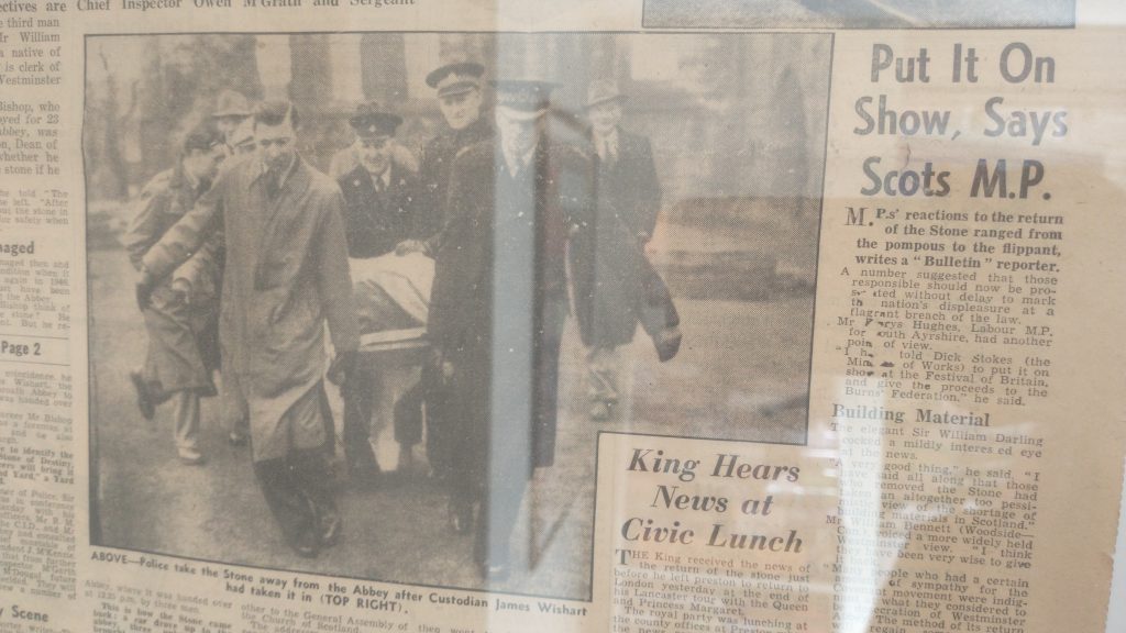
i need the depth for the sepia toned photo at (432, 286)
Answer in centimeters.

23.1 centimeters

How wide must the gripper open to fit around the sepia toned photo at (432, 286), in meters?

0.163 meters

